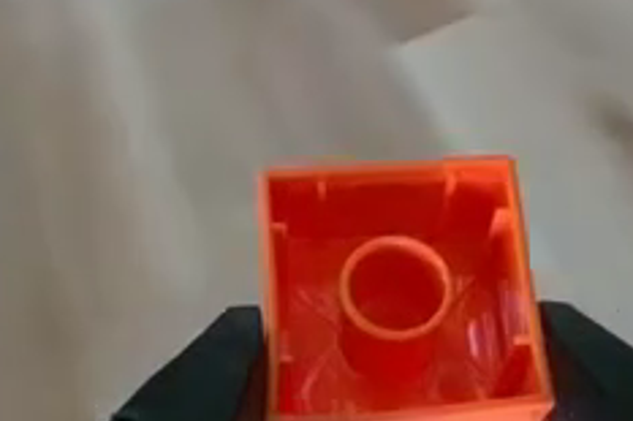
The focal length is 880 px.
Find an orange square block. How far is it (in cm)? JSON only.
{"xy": [400, 289], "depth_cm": 10.3}
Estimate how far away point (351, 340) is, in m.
0.096
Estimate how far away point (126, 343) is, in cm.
26.5
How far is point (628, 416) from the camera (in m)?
0.076
